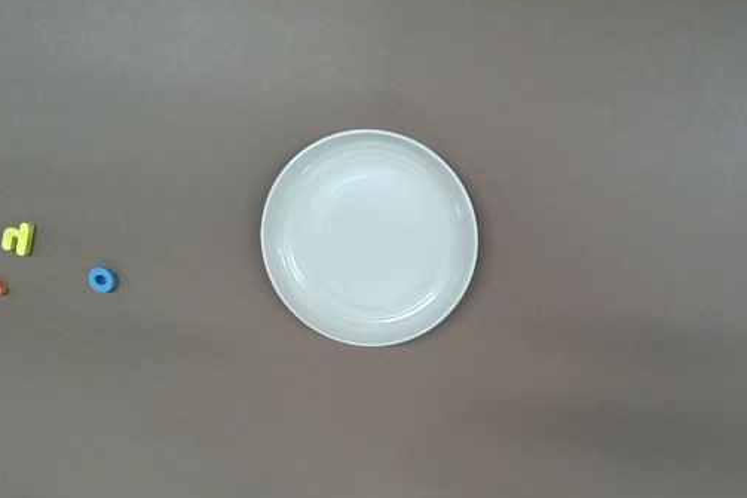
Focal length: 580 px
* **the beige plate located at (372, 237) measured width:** 20.1 cm
